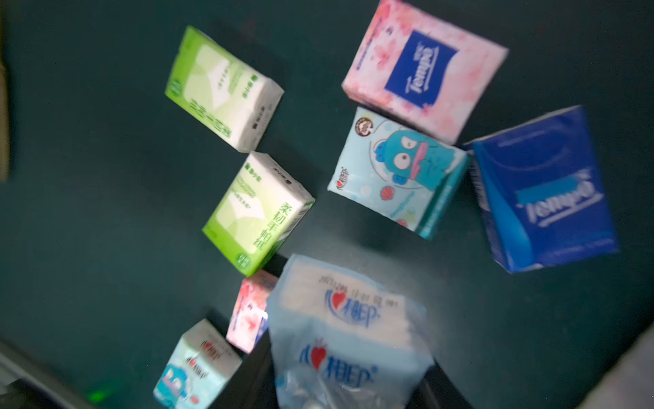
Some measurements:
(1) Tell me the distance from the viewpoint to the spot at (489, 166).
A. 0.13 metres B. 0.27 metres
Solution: A
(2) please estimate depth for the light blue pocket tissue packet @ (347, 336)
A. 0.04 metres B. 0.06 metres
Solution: B
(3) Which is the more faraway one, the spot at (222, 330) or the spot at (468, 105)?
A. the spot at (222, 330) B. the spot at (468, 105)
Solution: A
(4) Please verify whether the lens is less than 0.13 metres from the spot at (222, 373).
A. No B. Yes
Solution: A
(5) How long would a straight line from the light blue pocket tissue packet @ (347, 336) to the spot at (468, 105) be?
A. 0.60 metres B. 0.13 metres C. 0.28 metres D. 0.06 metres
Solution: B
